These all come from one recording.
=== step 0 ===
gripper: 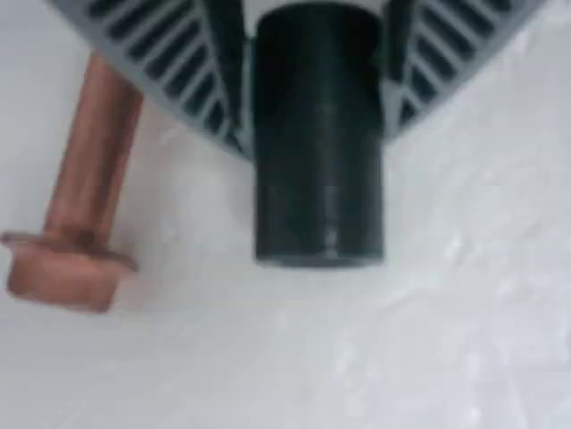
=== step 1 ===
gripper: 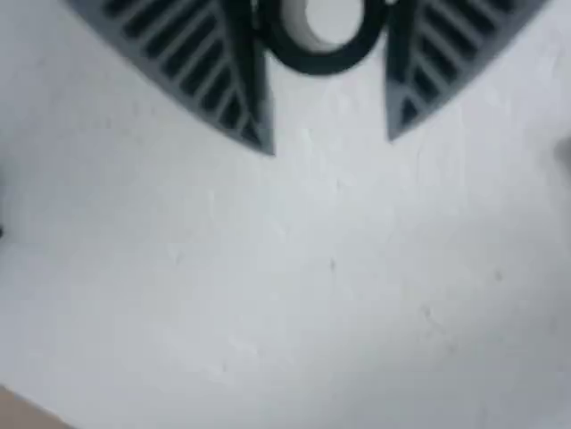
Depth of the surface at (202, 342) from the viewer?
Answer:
around 22.2 centimeters
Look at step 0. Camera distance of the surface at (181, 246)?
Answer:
around 13.8 centimeters
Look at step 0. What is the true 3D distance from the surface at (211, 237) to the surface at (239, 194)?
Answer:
around 1.8 centimeters
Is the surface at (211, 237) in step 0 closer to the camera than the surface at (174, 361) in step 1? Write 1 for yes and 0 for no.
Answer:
1
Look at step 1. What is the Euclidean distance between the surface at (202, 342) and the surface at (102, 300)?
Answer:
around 6.3 centimeters
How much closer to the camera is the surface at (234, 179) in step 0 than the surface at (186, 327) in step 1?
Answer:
8.6 centimeters
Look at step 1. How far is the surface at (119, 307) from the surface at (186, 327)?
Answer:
around 4.1 centimeters
